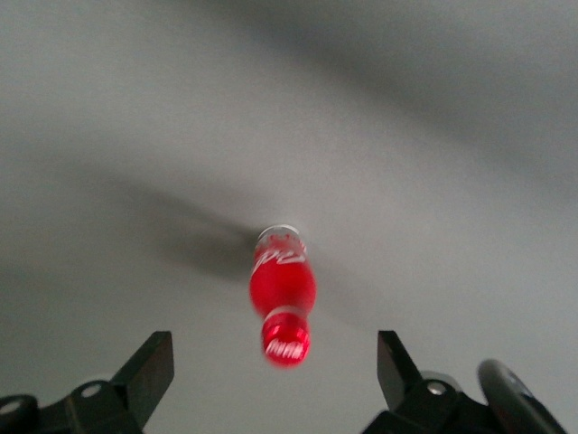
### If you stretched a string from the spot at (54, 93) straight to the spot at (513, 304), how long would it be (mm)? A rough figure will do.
513 millimeters

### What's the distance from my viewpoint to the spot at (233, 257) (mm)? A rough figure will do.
351 millimeters

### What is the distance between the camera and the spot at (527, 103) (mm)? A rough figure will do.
339 millimeters

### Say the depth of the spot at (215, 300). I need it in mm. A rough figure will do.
360 millimeters

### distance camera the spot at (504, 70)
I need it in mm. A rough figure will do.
330 millimeters

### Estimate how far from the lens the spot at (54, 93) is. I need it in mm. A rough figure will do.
309 millimeters

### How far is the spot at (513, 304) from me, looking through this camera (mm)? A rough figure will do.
388 millimeters

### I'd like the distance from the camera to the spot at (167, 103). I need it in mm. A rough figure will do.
317 millimeters

